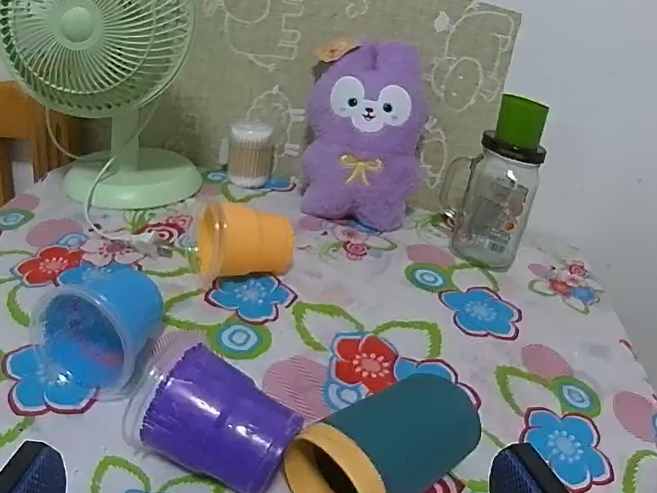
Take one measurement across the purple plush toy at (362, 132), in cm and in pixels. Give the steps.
Real size: about 12.7 cm
Endpoints: (309, 125), (418, 140)
Size in the image = sqrt((418 - 309)^2 + (140 - 125)^2) = 110 px
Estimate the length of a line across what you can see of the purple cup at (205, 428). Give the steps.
Real size: about 6.1 cm
Endpoints: (184, 467), (239, 370)
Size in the image = sqrt((239 - 184)^2 + (467 - 370)^2) = 112 px
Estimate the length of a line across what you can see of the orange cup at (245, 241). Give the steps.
Real size: about 5.8 cm
Endpoints: (242, 205), (248, 273)
Size in the image = sqrt((248 - 242)^2 + (273 - 205)^2) = 68 px
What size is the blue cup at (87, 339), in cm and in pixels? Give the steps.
Real size: about 9.2 cm
Endpoints: (64, 380), (129, 267)
Size in the image = sqrt((129 - 64)^2 + (380 - 267)^2) = 130 px
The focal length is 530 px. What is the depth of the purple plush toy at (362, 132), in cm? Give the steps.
Depth = focal length * real size / size in the image = 530 * 12.7 / 110 = 61.2 cm
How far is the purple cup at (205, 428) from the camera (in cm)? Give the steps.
Depth = focal length * real size / size in the image = 530 * 6.1 / 112 = 28.9 cm
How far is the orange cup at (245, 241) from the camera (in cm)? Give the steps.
Depth = focal length * real size / size in the image = 530 * 5.8 / 68 = 45.2 cm
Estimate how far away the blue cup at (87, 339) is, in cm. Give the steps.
Depth = focal length * real size / size in the image = 530 * 9.2 / 130 = 37.5 cm
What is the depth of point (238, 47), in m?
0.626
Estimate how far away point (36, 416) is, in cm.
31.5
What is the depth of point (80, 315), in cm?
36.2
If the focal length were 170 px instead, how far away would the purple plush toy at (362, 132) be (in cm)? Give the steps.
Depth = focal length * real size / size in the image = 170 * 12.7 / 110 = 19.6 cm
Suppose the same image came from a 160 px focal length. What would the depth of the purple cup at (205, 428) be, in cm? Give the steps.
Depth = focal length * real size / size in the image = 160 * 6.1 / 112 = 8.7 cm
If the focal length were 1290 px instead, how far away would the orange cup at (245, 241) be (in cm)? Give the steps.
Depth = focal length * real size / size in the image = 1290 * 5.8 / 68 = 110.0 cm
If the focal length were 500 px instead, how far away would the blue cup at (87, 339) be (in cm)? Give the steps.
Depth = focal length * real size / size in the image = 500 * 9.2 / 130 = 35.4 cm
